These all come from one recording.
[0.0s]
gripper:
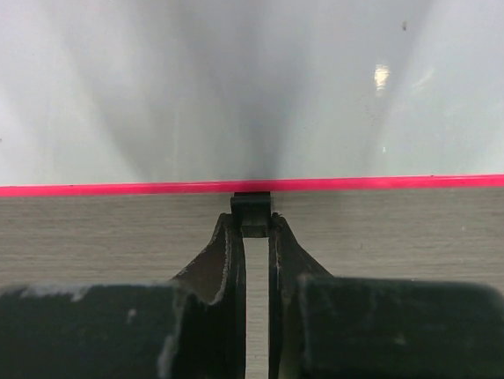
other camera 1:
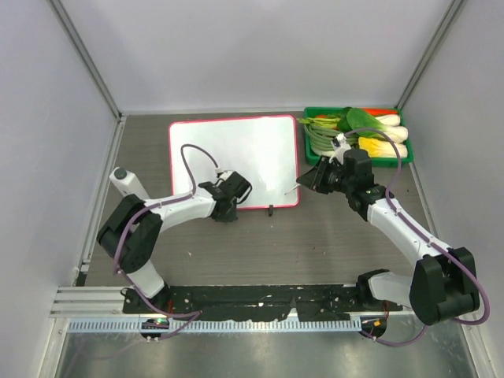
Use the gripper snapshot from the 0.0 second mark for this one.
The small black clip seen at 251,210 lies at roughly 134 millimeters from the camera.
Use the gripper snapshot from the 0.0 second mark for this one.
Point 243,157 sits 147 millimeters from the camera.
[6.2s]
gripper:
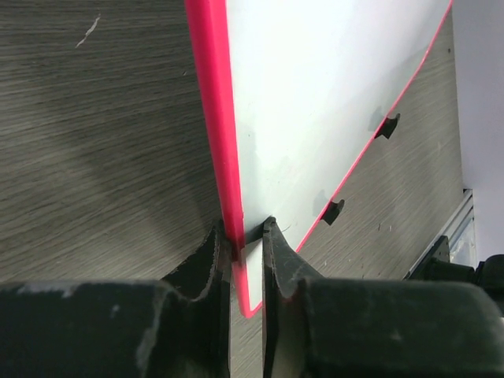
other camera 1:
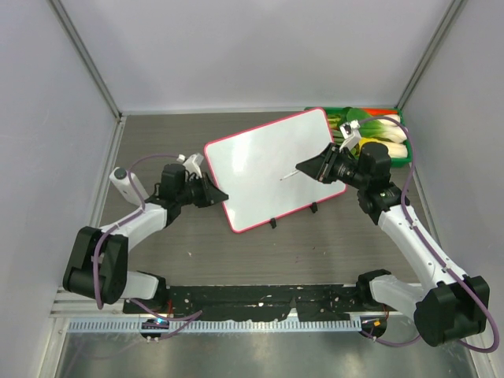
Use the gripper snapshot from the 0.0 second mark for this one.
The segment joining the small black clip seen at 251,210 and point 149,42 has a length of 75 millimeters.
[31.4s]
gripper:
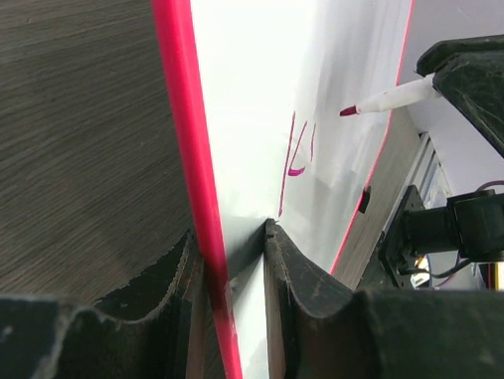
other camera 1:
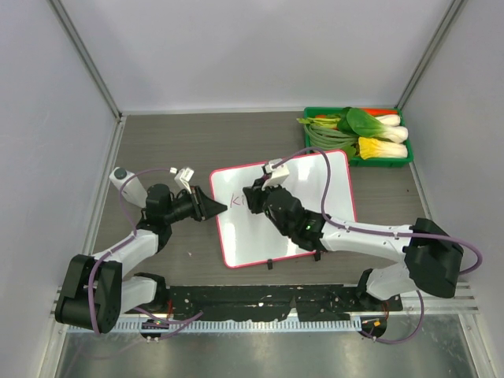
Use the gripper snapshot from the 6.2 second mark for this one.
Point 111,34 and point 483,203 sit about 830 millimeters from each other.
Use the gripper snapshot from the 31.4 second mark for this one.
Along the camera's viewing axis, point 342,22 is 191 millimeters out.
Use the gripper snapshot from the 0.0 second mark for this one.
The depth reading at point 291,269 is 85 millimeters.
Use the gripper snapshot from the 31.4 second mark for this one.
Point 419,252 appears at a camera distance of 555 millimeters.
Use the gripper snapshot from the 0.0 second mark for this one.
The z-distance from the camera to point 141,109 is 142 millimeters.
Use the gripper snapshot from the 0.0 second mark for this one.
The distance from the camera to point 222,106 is 139 millimeters.
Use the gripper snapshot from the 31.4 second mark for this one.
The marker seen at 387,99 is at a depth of 163 millimeters.
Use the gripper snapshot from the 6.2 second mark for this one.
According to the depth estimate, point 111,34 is 184 millimeters from the camera.
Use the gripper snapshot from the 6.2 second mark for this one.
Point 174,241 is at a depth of 217 millimeters.
